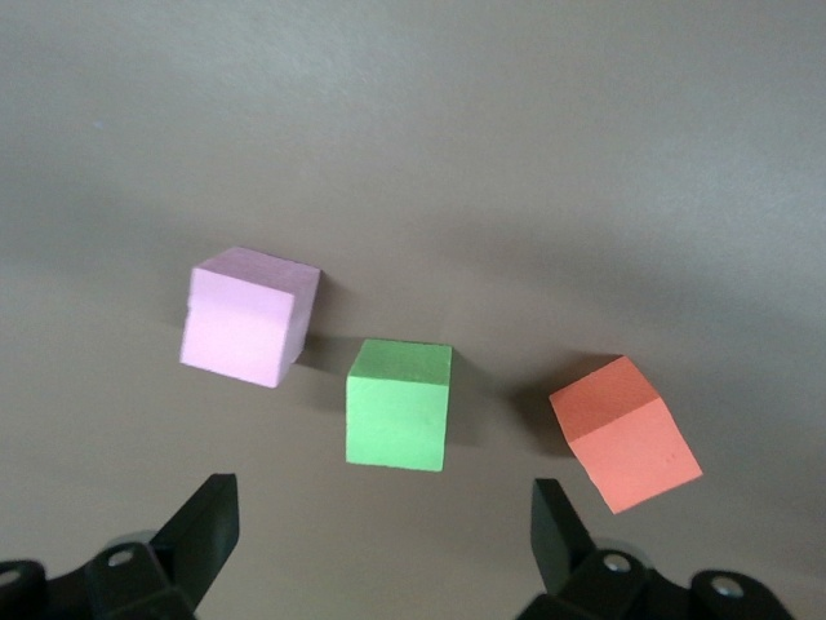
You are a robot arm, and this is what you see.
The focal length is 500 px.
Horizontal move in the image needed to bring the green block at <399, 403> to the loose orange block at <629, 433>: right.
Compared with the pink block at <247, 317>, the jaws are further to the right in the image.
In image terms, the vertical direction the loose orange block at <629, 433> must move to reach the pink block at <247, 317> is up.
